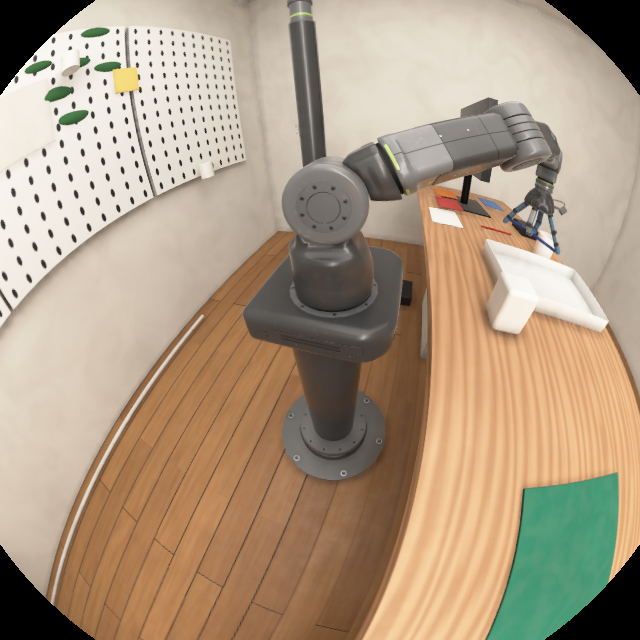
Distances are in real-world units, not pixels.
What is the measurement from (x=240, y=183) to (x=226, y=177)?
0.686 ft

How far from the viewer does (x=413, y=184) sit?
24.5 centimetres

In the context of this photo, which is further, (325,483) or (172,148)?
(172,148)

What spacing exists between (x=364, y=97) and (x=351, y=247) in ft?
7.158

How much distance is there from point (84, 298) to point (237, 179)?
5.303 feet

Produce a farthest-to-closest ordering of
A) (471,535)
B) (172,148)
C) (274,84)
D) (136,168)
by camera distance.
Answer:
(274,84), (172,148), (136,168), (471,535)

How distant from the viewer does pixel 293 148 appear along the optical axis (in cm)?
194.7

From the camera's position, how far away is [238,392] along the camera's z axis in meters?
1.214

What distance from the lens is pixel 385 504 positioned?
0.758m

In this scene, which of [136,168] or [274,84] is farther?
[274,84]

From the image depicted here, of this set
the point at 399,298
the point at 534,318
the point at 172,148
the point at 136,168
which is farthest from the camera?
the point at 172,148

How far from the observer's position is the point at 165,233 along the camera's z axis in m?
1.275

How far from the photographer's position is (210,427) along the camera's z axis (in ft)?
3.482

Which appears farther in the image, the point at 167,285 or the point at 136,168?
the point at 167,285

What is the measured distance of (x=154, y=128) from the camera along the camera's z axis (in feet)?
2.742

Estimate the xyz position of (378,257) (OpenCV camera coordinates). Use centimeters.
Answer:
(13.0, -13.9, 50.2)

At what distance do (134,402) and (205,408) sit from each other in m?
0.589

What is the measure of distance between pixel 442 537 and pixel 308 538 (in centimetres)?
79.2

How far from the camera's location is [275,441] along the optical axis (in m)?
1.010

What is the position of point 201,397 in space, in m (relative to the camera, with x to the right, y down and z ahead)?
(-0.684, 0.448, 1.192)

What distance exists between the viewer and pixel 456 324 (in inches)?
18.88

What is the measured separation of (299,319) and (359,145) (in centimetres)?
217.0

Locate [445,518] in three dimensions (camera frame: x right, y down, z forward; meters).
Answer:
(0.179, 0.284, 0.217)
